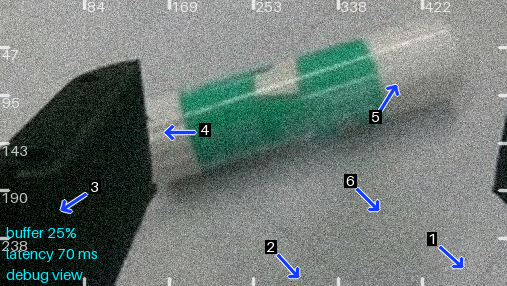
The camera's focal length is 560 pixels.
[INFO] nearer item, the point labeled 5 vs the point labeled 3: The point labeled 3.
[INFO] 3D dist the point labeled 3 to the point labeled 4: 8.4 cm.
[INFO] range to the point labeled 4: 16.1 cm.
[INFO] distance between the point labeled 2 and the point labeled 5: 6.2 cm.
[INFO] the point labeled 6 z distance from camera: 16.3 cm.
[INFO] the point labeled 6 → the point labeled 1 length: 2.9 cm.
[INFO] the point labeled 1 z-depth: 15.1 cm.
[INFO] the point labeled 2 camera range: 15.8 cm.
